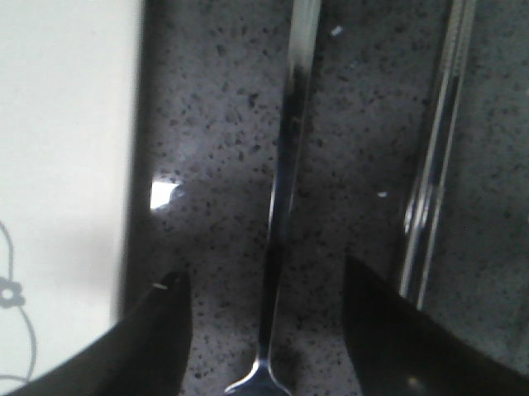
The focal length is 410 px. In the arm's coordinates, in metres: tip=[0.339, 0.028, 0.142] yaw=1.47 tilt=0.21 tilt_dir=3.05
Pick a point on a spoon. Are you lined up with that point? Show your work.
Spoon: pixel (259, 383)
Spot straight below the gripper: (271, 270)
Offset right in the image ≈ -0.006 m
Offset up in the image ≈ -0.042 m
Image right, in the arm's axes = (cos(yaw), sin(yaw)) = (cos(1.47), sin(1.47)) = (0.101, 0.995)
Image up, in the arm's axes = (-sin(yaw), cos(yaw)) = (-0.995, 0.101)
Move = offset right × image right + offset up × image up = -0.006 × (0.101, 0.995) + (-0.042) × (-0.995, 0.101) = (0.041, -0.010) m
Goal = tip + move = (0.339, 0.028) + (0.041, -0.010) = (0.380, 0.018) m
Distance to move = √(0.041² + (-0.010)²) = 0.042 m
Lined up (within 0.02 m)? 0.042 ≥ 0.02, so no
